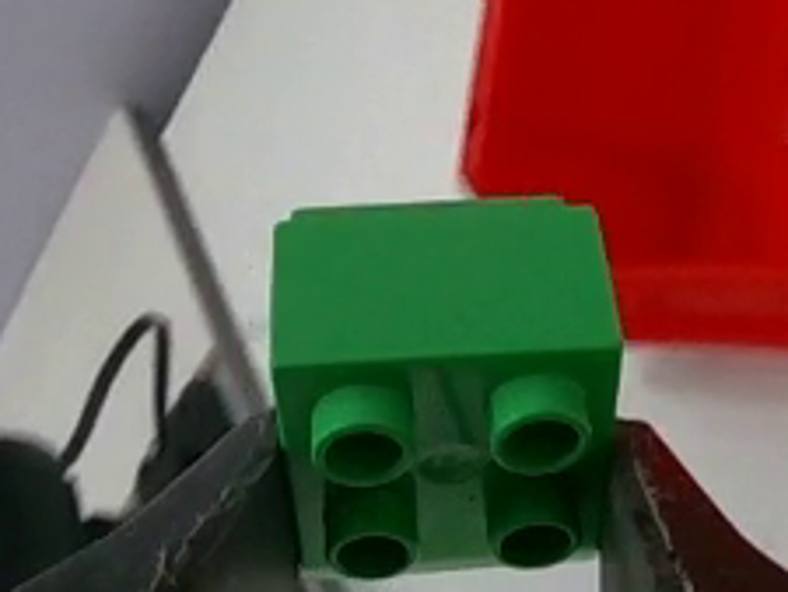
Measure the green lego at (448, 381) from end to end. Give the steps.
Real size ≈ 3.8 cm
Edges: (440, 206), (458, 566)
Apparent size = √((458 - 440)² + (566 - 206)²) = 360 px
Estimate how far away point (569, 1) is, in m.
0.387
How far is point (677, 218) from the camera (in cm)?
40.8
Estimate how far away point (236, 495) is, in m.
0.116
